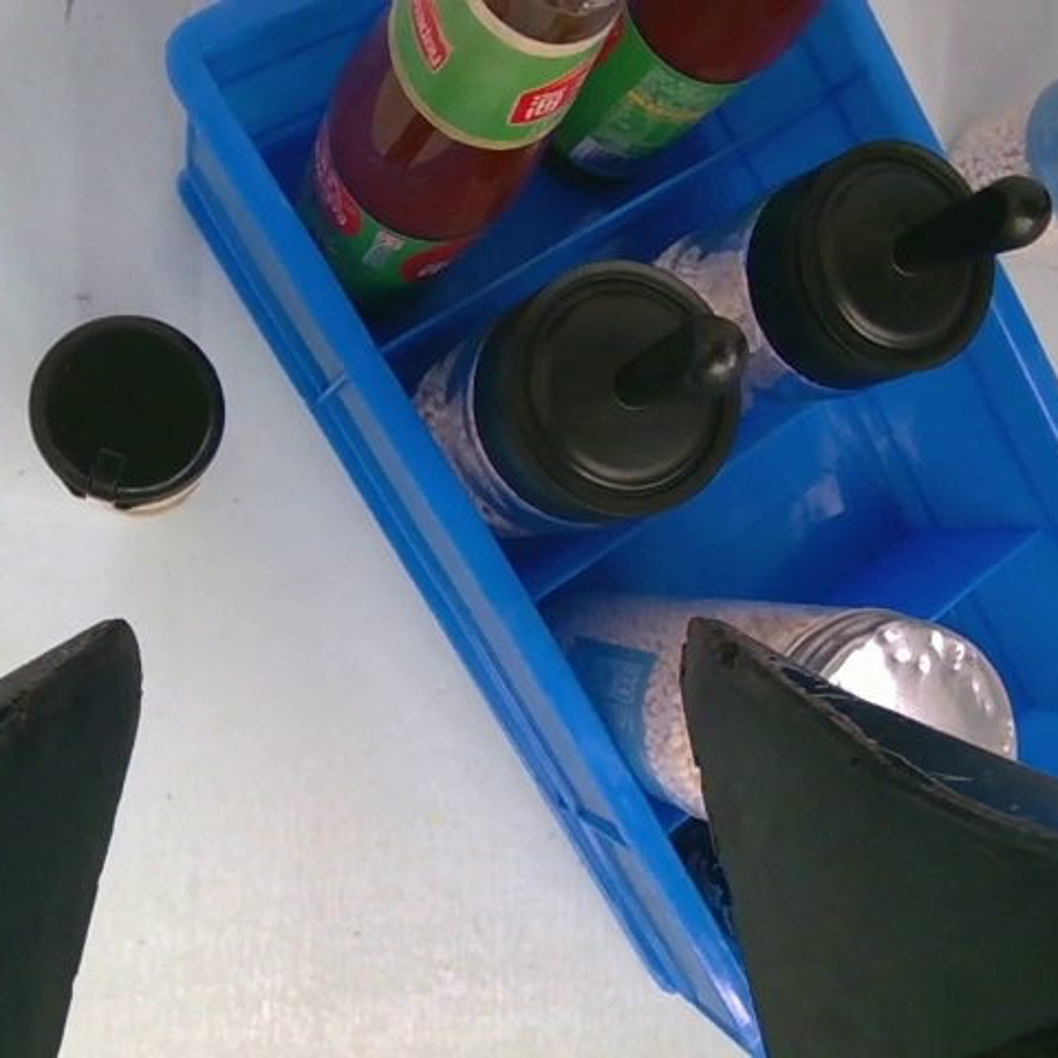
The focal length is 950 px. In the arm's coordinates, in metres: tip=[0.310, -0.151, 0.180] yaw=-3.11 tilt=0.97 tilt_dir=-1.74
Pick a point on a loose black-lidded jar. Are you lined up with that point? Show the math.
Loose black-lidded jar: pixel (126, 413)
Where the gripper would land if it went straight down: (269, 616)
Offset right in the picture: about -0.045 m
Offset up in the picture: about 0.046 m
Picture right, in the arm's axes = (cos(yaw), sin(yaw)) = (cos(-3.11), sin(-3.11)) = (-1.000, -0.032)
Picture up, in the arm's axes = (-sin(yaw), cos(yaw)) = (0.032, -1.000)
Move = offset right * picture right + offset up * picture up = -0.045 * (-1.000, -0.032) + 0.046 * (0.032, -1.000) = (0.046, -0.045) m
Target = tip + move = (0.310, -0.151) + (0.046, -0.045) = (0.356, -0.196) m
Distance to move = sqrt(0.046^2 + (-0.045)^2) = 0.064 m
Lined up (within 0.02 m)? 0.064 >= 0.02, so no
